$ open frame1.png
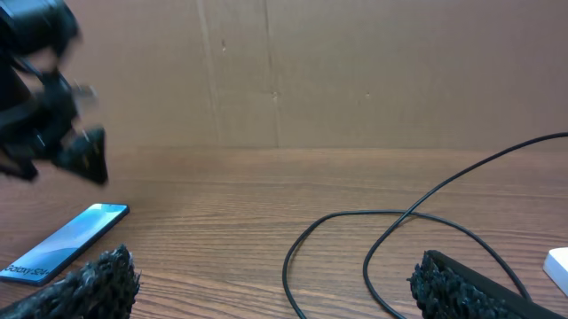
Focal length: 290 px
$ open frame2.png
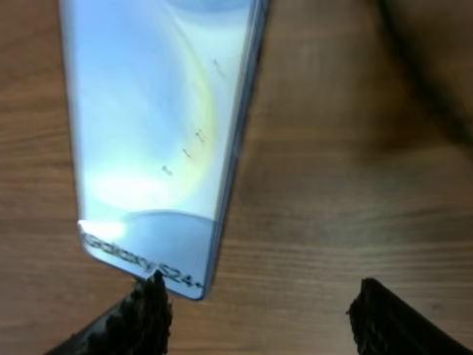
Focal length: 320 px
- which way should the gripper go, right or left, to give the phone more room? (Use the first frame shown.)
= right
